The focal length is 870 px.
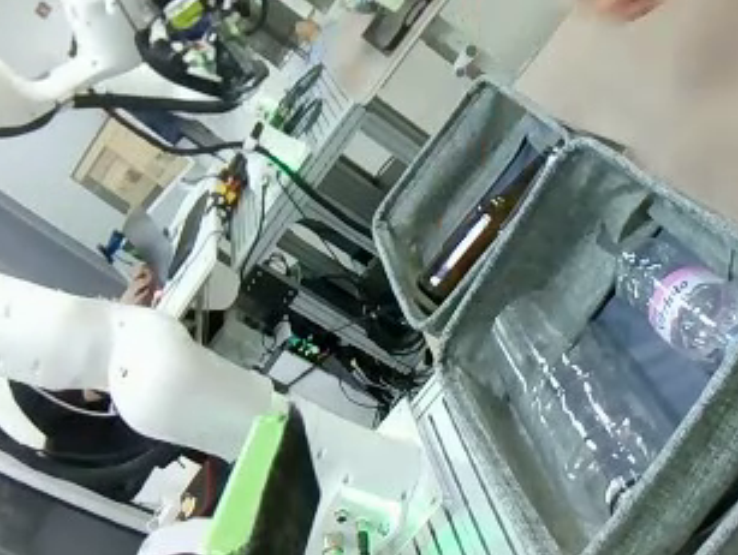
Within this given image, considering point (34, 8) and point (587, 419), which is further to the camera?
point (34, 8)

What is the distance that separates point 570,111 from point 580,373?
0.385 meters

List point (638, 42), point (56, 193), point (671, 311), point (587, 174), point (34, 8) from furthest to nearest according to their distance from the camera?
point (56, 193), point (34, 8), point (638, 42), point (587, 174), point (671, 311)

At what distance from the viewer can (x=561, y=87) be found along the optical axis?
0.969 meters

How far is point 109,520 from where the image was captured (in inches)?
145.29

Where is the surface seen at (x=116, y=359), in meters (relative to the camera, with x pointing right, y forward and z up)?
(-0.290, 0.975, -0.096)

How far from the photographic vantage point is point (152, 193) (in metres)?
3.053

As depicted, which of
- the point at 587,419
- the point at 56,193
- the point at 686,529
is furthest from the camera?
the point at 56,193

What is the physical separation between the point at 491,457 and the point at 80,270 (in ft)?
18.163

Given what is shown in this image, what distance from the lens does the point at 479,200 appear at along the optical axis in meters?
0.966

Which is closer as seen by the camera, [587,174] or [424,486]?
[587,174]

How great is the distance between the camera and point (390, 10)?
237.6 centimetres

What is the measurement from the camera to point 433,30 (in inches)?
88.97

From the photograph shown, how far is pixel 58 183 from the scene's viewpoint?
559.1 cm

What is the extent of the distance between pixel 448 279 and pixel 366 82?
1.449 m

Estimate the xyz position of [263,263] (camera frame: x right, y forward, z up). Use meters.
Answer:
(-0.309, 2.540, 0.039)

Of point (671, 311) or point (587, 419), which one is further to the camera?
point (587, 419)

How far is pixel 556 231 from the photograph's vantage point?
68.8 centimetres

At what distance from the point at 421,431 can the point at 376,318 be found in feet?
5.186

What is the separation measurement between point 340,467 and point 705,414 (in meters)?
0.677

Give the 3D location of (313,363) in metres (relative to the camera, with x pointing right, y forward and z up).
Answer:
(-0.174, 2.704, -0.268)

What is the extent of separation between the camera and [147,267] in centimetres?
302.3

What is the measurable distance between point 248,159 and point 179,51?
157.8 cm
